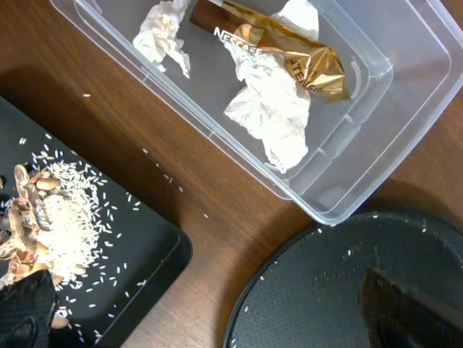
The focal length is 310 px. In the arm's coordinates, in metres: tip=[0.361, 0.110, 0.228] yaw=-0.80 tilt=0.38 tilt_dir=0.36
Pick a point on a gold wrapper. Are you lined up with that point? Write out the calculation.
Gold wrapper: at (244, 28)
Going straight down, the gripper lands at: (174, 182)
Gap right in the picture ≈ 0.061 m
Gap up in the picture ≈ 0.144 m
Picture right, in the arm's axes = (cos(yaw), sin(yaw)) = (cos(-0.80), sin(-0.80)) = (0.697, -0.717)
Picture up, in the arm's axes = (-sin(yaw), cos(yaw)) = (0.717, 0.697)
Move = gap right · picture right + gap up · picture up = 0.061 · (0.697, -0.717) + 0.144 · (0.717, 0.697) = (0.146, 0.057) m
Target = tip + move = (0.361, 0.110) + (0.146, 0.057) = (0.507, 0.167) m
Length of the move = √(0.146² + 0.057²) = 0.157 m
Lined up (within 0.02 m)? 0.157 ≥ 0.02, so no
